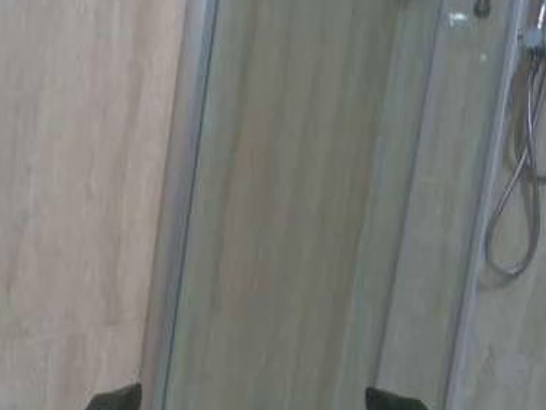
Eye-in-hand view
Looking at this photo, what's the depth of the surface at (52, 202), in cm? Leave out the unit.
58.8
Which would the camera see as farther away: the surface at (488, 406) or the surface at (239, 391)?
surface at (488, 406)
Say how far the surface at (64, 155) is from the surface at (464, 242). I need it in cm. Leave out the unit.
50.3
How far from the surface at (488, 406) is the surface at (239, 391), in cm? Leave out the unit.
75.9
What depth would a depth sensor at the camera report for the surface at (464, 242), in cm? Leave out the unit.
57.9
Is the surface at (438, 264) out past 100cm from the camera? Yes or no?
No.
How far away from the viewer does the surface at (427, 141) sit, in cm? Leave out the unit.
58.9
The surface at (64, 155) — depth, in cm? Leave out the unit.
59.4
